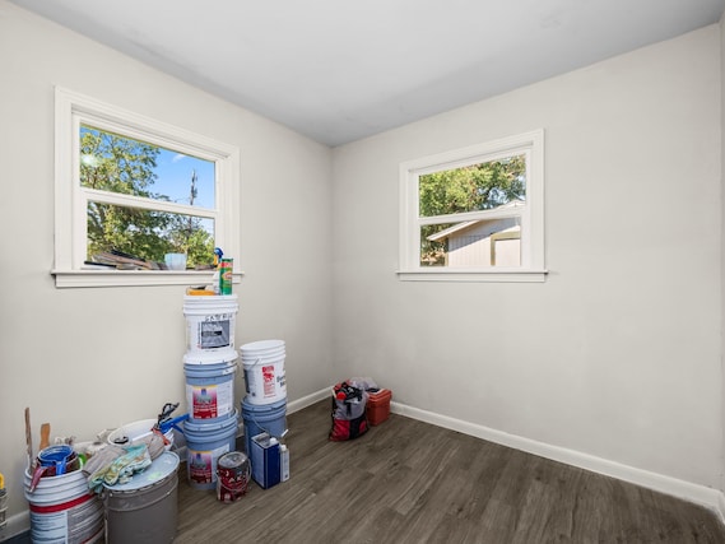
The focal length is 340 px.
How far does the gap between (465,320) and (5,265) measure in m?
2.95

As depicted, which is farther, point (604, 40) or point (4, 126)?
point (604, 40)

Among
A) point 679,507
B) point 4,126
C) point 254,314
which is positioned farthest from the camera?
point 254,314

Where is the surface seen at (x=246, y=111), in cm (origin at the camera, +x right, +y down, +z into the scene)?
(-99, -136, 281)

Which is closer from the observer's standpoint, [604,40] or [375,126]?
[604,40]

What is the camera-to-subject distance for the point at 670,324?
82.7 inches

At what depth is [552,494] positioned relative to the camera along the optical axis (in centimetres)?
206

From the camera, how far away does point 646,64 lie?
84.8 inches

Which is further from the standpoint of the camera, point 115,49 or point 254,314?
point 254,314

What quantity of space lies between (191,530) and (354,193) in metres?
2.92

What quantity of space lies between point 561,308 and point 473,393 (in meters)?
0.95

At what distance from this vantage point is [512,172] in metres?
2.71

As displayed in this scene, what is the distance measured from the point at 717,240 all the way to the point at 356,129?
2677mm

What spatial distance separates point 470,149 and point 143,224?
8.35 ft

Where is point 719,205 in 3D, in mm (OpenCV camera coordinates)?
(1985, -371, 1985)

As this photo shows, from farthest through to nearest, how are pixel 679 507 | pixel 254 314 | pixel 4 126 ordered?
1. pixel 254 314
2. pixel 679 507
3. pixel 4 126

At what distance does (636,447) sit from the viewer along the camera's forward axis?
2.19 metres

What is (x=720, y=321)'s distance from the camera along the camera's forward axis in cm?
199

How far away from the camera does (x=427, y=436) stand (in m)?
2.75

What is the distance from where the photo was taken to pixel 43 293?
5.72 feet

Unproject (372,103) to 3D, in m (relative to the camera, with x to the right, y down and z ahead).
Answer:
(0.08, -1.38, 2.76)

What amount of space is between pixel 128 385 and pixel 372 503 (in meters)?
1.66

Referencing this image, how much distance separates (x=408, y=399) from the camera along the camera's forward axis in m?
3.14
